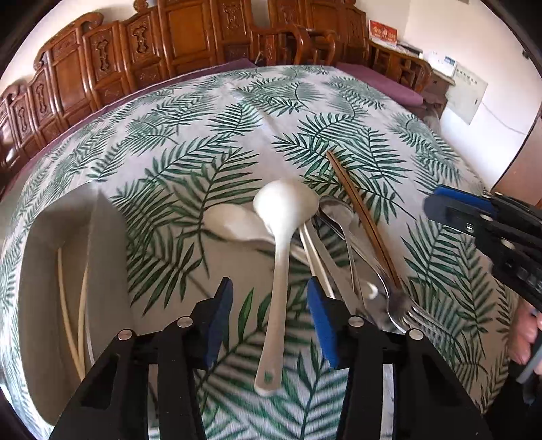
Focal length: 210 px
- pixel column 233, row 237 distance from lens: 16 cm
- camera depth of pixel column 305, row 132: 25 cm
- pixel column 198, row 310 range from camera: 9 cm
